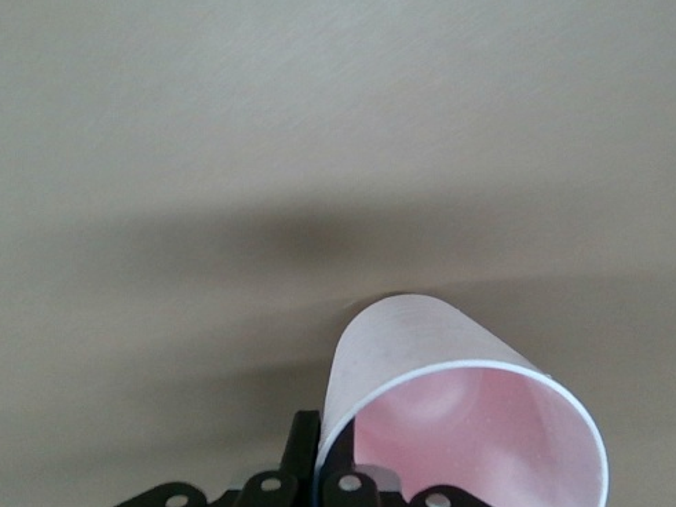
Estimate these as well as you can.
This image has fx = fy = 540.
### Check whether the camera can see a pink cup. Answer yes or no.
yes

